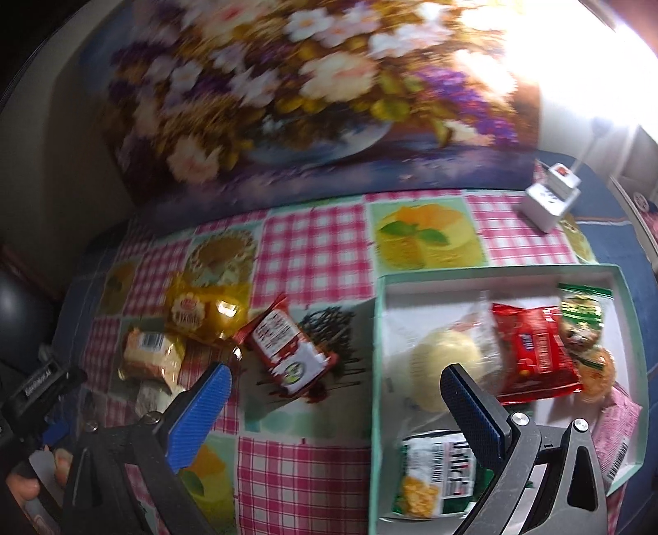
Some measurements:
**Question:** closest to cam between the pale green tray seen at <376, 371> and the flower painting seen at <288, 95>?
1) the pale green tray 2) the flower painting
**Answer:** 1

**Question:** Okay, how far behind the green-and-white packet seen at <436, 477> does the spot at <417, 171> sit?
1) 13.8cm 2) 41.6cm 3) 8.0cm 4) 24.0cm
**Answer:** 1

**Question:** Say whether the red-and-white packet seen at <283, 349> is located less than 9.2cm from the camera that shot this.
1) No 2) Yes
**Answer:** 1

